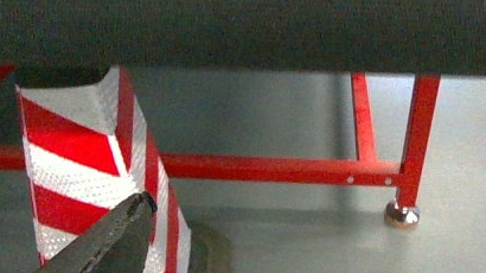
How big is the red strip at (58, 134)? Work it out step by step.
True size ≈ 12.0 cm
Opposite edges: (24, 118), (113, 160)
Apparent size = sqrt((113 - 24)^2 + (160 - 118)^2) = 98 px
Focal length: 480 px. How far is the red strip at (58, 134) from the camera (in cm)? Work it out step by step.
Depth = focal length * true size / apparent size = 480 * 12.0 / 98 = 58.8 cm
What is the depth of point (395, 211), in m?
1.115
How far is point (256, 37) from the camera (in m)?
0.184
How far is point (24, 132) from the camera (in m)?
0.596
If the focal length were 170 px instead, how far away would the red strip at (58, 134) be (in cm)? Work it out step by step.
Depth = focal length * true size / apparent size = 170 * 12.0 / 98 = 20.8 cm
